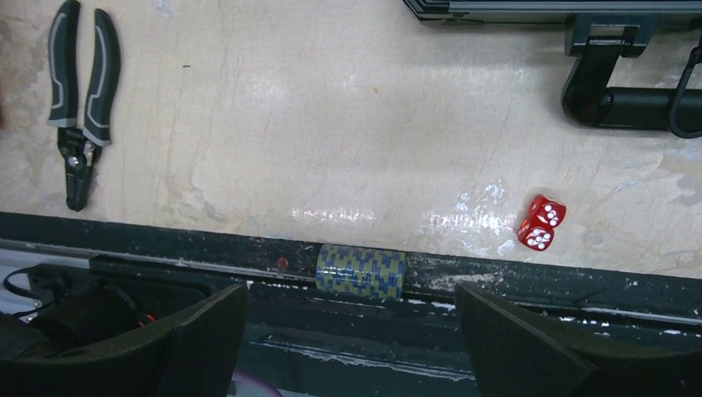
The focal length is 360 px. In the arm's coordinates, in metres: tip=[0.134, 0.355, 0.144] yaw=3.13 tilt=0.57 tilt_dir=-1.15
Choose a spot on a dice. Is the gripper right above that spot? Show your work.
Dice: at (535, 235)
Where the gripper would land: (398, 211)
Error right in the image ≈ 0.095 m
Error up in the image ≈ -0.008 m
Image right, in the arm's axes = (cos(yaw), sin(yaw)) = (cos(3.13), sin(3.13)) = (-1.000, 0.012)
Image up, in the arm's axes = (-sin(yaw), cos(yaw)) = (-0.012, -1.000)
Move = error right * image right + error up * image up = 0.095 * (-1.000, 0.012) + (-0.008) * (-0.012, -1.000) = (-0.095, 0.009) m
Target = tip + move = (0.134, 0.355) + (-0.095, 0.009) = (0.039, 0.364) m
Distance to move = sqrt((-0.095)^2 + 0.009^2) = 0.095 m
Lined up (within 0.02 m)? 0.095 >= 0.02, so no
